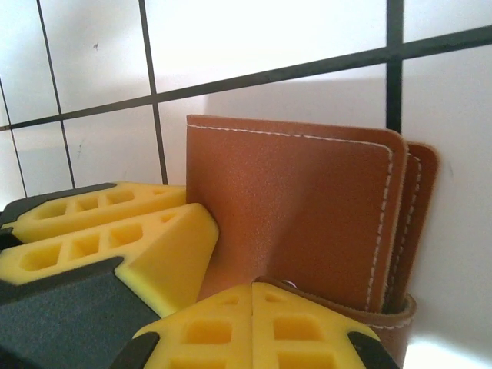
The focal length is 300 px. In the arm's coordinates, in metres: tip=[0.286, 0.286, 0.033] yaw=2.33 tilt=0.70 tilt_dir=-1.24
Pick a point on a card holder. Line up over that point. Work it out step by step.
Card holder: pixel (292, 215)
Spot straight below the gripper: (290, 271)
Offset right in the image ≈ 0.011 m
Offset up in the image ≈ 0.027 m
Image right, in the arm's axes = (cos(yaw), sin(yaw)) = (cos(2.33), sin(2.33)) = (-0.688, 0.725)
Image up, in the arm's axes = (-sin(yaw), cos(yaw)) = (-0.725, -0.688)
Move = offset right × image right + offset up × image up = 0.011 × (-0.688, 0.725) + 0.027 × (-0.725, -0.688) = (-0.027, -0.011) m
Target = tip + move = (0.286, 0.286) + (-0.027, -0.011) = (0.259, 0.275) m
Length of the move = √((-0.027)² + (-0.011)²) = 0.029 m
Already lined up (within 0.02 m)? 0.029 ≥ 0.02, so no
